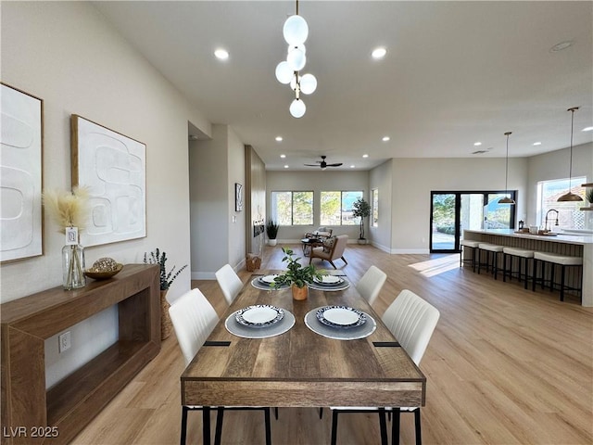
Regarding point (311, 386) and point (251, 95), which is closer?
point (311, 386)

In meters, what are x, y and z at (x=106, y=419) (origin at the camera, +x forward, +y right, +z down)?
(1.67, -1.24, 1.28)

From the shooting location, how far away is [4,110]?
135cm

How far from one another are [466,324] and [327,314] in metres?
2.57

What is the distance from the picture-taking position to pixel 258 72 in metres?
2.94

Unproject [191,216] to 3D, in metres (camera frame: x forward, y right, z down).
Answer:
(4.77, -1.96, -0.11)

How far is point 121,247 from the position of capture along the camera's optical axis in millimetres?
2334

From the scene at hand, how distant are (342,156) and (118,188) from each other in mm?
6311

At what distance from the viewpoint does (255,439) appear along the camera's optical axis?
1528 mm

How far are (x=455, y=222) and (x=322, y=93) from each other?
666cm

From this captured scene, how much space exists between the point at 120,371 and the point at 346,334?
177 centimetres

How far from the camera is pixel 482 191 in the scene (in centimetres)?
786

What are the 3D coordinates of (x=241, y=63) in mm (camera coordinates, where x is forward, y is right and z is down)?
(2750, -592, -1706)

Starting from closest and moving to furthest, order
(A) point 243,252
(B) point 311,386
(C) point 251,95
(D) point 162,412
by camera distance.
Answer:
(B) point 311,386, (D) point 162,412, (C) point 251,95, (A) point 243,252

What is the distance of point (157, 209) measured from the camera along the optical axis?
2918 millimetres

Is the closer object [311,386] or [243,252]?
[311,386]

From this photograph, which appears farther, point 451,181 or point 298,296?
point 451,181

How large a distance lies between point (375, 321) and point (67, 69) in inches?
103

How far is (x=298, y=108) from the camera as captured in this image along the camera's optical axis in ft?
6.79

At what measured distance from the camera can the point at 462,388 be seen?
198cm

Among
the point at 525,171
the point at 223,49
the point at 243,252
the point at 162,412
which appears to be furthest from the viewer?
the point at 525,171

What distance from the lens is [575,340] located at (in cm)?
267

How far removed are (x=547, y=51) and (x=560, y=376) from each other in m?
3.02
